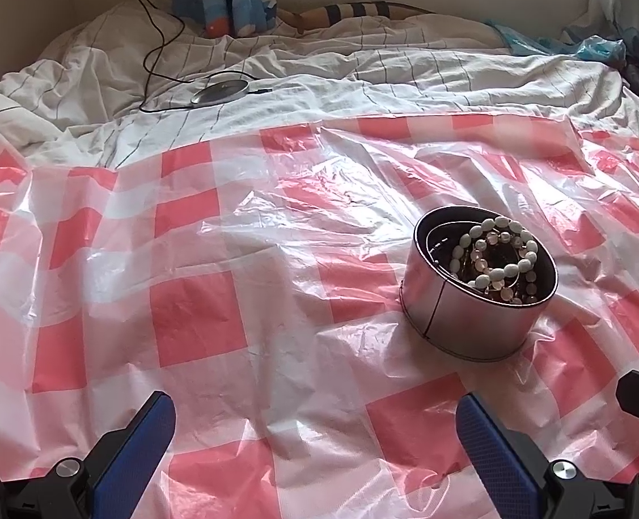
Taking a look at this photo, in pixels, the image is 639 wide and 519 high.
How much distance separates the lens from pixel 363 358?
7.44 inches

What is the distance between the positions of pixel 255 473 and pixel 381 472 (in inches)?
2.52

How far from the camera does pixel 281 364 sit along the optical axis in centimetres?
19.0

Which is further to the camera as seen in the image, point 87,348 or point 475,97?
point 475,97

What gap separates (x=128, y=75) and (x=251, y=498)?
743 millimetres

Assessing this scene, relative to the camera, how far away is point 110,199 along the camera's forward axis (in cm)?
30.0

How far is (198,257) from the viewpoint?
0.228 m

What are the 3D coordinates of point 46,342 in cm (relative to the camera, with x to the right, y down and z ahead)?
(-19.7, 5.4, 19.0)

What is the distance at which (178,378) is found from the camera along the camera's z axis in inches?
7.31

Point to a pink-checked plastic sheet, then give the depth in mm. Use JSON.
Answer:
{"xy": [202, 319], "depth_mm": 206}

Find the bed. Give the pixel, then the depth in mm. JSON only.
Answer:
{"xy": [372, 75], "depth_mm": 597}

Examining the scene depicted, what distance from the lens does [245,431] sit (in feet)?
0.554

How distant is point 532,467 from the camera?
2.47 inches

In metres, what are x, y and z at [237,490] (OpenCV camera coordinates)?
(-0.041, 0.113, 0.141)

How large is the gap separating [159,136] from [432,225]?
395mm

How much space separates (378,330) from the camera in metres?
0.203

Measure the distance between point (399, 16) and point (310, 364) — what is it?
1.022 metres

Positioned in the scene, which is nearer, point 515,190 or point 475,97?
point 515,190
